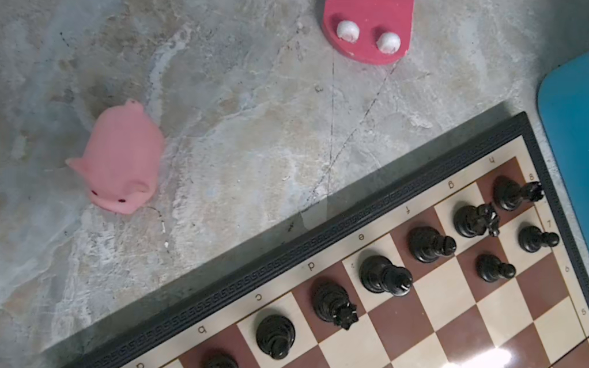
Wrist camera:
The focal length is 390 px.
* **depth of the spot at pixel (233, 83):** 22.7cm
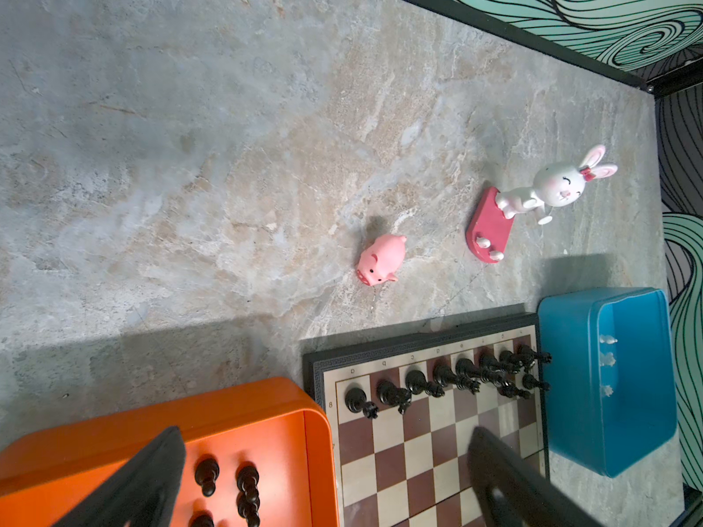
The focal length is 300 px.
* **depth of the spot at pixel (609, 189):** 49.6cm
